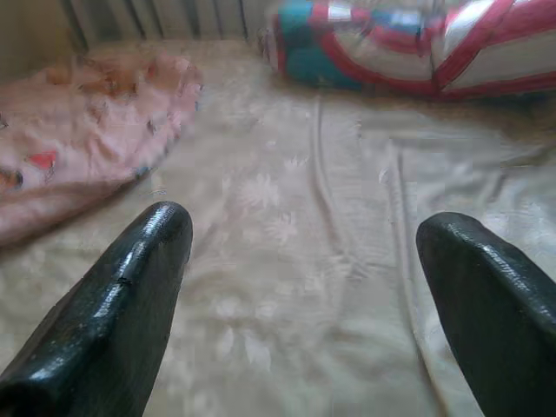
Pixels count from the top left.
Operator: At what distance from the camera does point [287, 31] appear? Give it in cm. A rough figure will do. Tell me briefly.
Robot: About 92 centimetres from the camera.
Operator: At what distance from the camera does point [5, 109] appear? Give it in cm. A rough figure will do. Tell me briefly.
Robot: About 89 centimetres from the camera.
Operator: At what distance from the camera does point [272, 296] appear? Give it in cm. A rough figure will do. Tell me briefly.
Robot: About 46 centimetres from the camera.
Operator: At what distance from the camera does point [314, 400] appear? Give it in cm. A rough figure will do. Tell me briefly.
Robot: About 36 centimetres from the camera.
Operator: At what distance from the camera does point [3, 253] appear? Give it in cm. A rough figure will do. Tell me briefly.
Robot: About 53 centimetres from the camera.
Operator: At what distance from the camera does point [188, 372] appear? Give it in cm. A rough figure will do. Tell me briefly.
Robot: About 39 centimetres from the camera.
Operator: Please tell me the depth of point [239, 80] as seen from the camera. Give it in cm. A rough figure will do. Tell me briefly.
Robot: That's 104 centimetres.
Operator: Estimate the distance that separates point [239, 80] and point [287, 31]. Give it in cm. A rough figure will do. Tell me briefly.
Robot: It comes to 20 centimetres.
